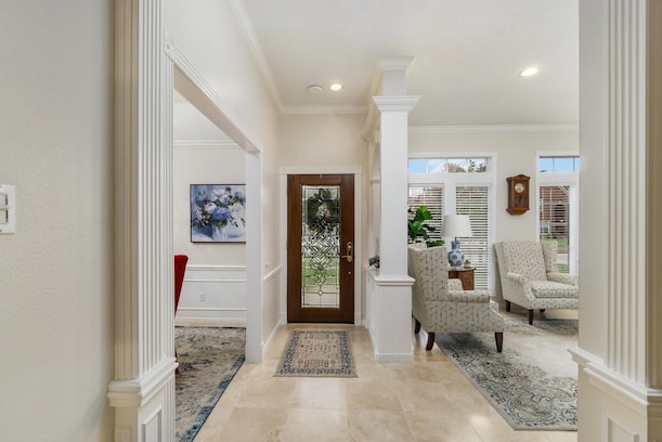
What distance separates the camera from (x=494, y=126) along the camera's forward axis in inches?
189

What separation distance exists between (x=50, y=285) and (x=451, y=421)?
7.69 ft

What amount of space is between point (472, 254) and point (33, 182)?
5.12m

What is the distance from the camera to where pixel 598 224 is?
3.51ft

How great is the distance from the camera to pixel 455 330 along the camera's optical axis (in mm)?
3176

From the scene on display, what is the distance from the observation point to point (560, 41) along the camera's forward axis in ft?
8.85

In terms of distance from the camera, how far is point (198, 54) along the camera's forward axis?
1.61m

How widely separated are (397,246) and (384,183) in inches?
24.4

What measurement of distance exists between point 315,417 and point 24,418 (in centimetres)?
176

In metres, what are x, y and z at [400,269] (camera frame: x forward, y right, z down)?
(3.03, 0.67, 0.47)

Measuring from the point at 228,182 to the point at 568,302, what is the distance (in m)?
4.67

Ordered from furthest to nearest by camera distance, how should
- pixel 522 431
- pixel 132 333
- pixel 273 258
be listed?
pixel 273 258 > pixel 522 431 > pixel 132 333

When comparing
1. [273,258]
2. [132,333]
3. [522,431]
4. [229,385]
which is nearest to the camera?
[132,333]

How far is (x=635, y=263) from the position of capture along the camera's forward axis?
36.4 inches

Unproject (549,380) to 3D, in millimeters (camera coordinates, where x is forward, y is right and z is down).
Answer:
(2691, 1860, 1360)

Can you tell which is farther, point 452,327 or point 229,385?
point 452,327

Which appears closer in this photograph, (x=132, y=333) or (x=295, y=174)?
(x=132, y=333)

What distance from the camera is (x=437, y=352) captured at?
10.7 feet

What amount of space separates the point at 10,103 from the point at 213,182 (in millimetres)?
3752

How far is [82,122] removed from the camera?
896mm

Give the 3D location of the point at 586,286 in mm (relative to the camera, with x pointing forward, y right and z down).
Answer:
(1133, 915, 235)

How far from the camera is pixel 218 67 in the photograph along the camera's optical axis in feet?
6.20
